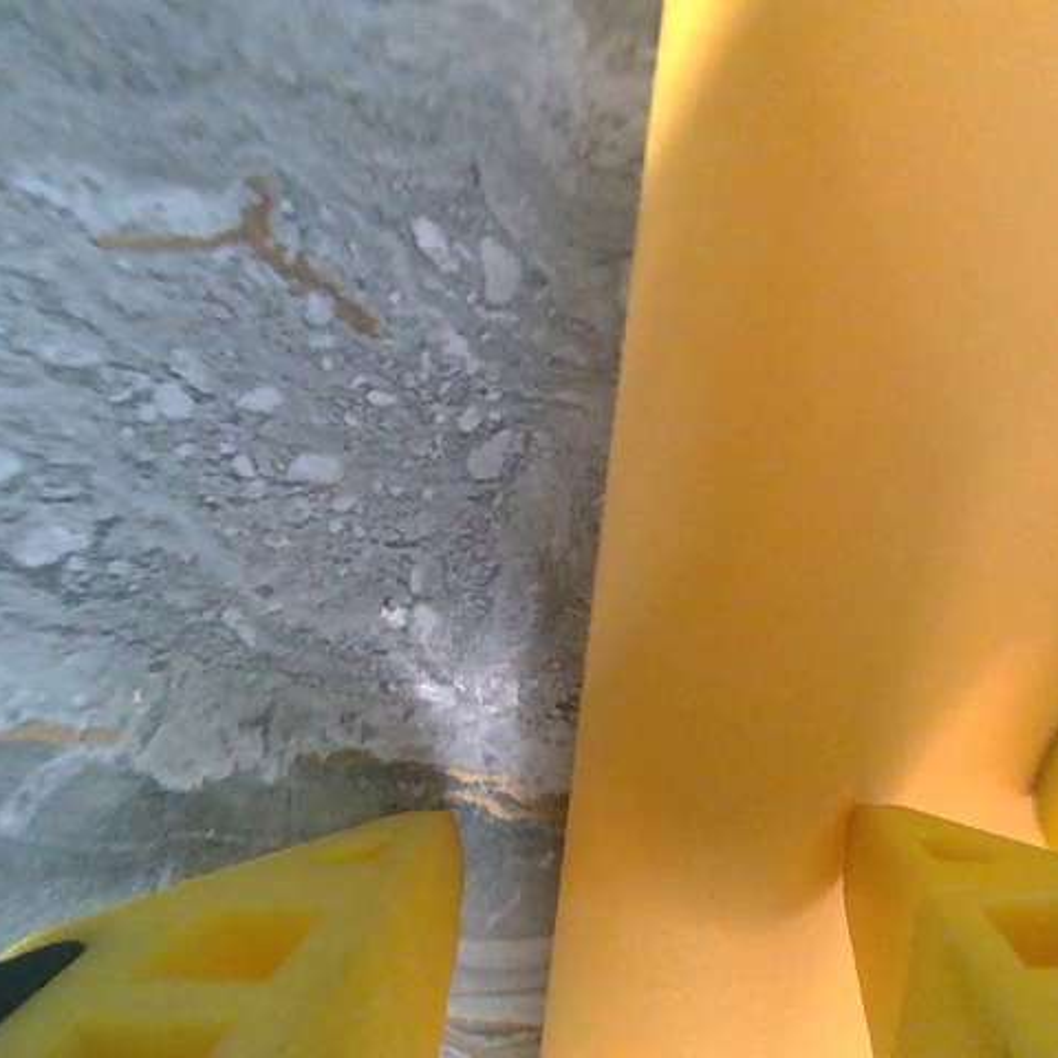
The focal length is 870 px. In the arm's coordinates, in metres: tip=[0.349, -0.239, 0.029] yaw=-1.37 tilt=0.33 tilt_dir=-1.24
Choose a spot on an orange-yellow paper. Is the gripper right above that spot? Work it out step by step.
Orange-yellow paper: pixel (975, 258)
Where the gripper would land: (632, 821)
Gap right in the picture ≈ 0.036 m
Gap up in the picture ≈ 0.060 m
Picture right, in the arm's axes = (cos(yaw), sin(yaw)) = (cos(-1.37), sin(-1.37)) = (0.199, -0.980)
Picture up, in the arm's axes = (-sin(yaw), cos(yaw)) = (0.980, 0.199)
Move = gap right × picture right + gap up × picture up = 0.036 × (0.199, -0.980) + 0.060 × (0.980, 0.199) = (0.066, -0.023) m
New position = tip + move = (0.349, -0.239) + (0.066, -0.023) = (0.415, -0.262) m
Distance to move = √(0.066² + (-0.023)²) = 0.070 m
Lined up (within 0.02 m)? 0.070 ≥ 0.02, so no
